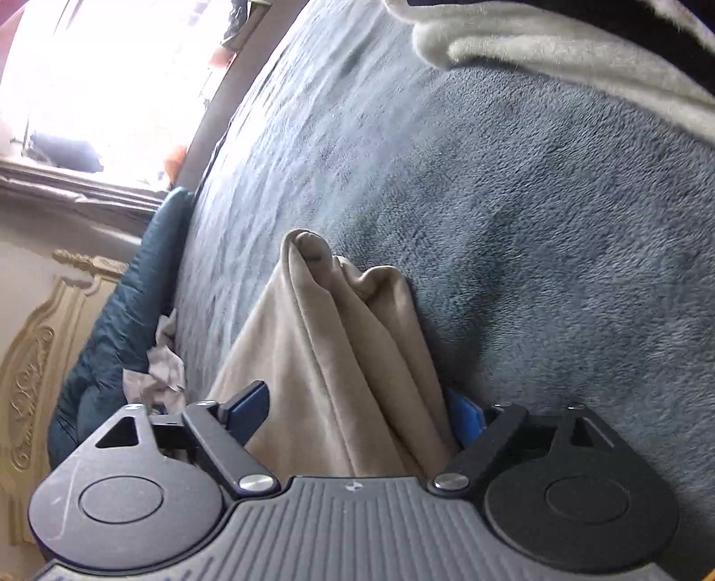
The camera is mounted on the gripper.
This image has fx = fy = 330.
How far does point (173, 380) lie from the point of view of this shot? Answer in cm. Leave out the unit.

71.2

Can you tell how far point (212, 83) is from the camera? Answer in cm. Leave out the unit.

187.8

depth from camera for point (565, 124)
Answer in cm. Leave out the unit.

11.2

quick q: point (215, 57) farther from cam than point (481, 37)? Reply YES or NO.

YES

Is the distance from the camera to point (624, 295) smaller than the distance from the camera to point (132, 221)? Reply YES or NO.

YES

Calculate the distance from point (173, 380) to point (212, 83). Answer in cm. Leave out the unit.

223.5

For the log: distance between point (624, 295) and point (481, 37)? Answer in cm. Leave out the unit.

15.2

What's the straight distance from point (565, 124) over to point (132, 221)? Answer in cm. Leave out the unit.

230.8

